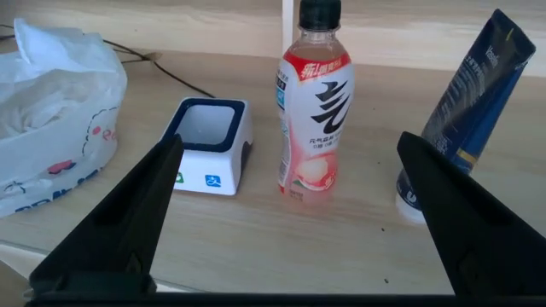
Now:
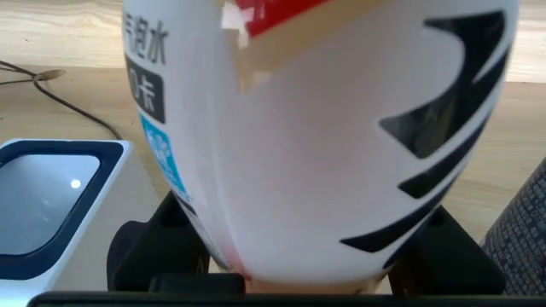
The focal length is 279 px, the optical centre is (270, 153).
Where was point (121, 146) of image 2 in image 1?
[243, 102]
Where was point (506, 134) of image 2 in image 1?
hidden
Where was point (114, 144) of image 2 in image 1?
[239, 102]
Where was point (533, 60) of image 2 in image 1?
hidden
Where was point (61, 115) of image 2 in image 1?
[172, 86]
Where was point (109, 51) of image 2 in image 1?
[193, 40]
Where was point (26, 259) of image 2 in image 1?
[218, 145]
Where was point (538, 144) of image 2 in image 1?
hidden
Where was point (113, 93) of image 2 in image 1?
[202, 71]
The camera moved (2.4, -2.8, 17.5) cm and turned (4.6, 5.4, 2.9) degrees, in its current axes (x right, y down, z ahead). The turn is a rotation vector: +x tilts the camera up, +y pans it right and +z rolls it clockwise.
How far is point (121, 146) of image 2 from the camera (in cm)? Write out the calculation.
Same point in image 1: (243, 102)
Lens distortion: small
Without the rotation = (243, 102) rotated by (-4.6, -5.4, -2.9) degrees = (215, 126)
Shift in x = 215 − 121 = 94 px
Pixels from centre = 215 − 270 = -55 px
Depth = (focal length × move right − pixels from centre × move ahead) ÷ shift = (279 × 2.4 − (-55) × 17.5) ÷ 94 = (669.6 − (-962.5)) ÷ 94 = 1632.1 ÷ 94 = 17.4 cm
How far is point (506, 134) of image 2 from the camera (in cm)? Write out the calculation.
Same point in image 1: hidden, so can't triangulate
Depth by eye ≈ 30.1 cm
